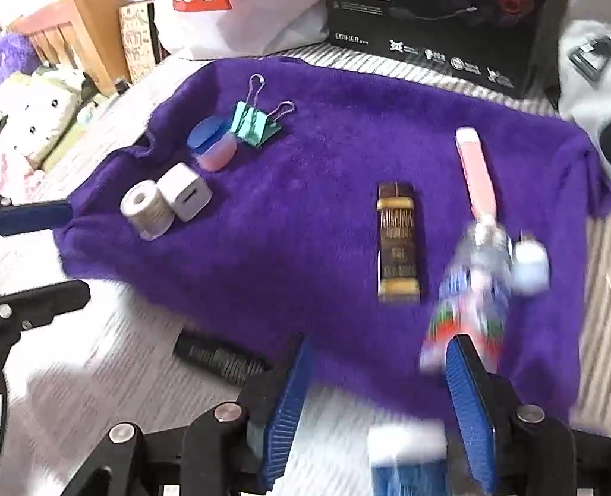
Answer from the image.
Tell me the distance between the white tape roll at pixel (146, 209) and the spot at (242, 448).
[A] 371 mm [B] 204 mm [C] 674 mm [D] 112 mm
[B]
Can you tell how far the blue-and-white tube at pixel (410, 488) is from the camera?
[A] 178 mm [B] 122 mm
[B]
Where along the depth axis is the blue-lidded pink jar at pixel (211, 144), counting from the camera?
[A] 504 mm [B] 258 mm [C] 132 mm
[B]
Could you work out the distance between the purple cloth at pixel (324, 179) and the blue-and-white tube at pixel (410, 488)?
[A] 198 mm [B] 119 mm
[A]
camera to the white cube at pixel (185, 191) distance pls
[A] 243 mm [B] 454 mm
[A]
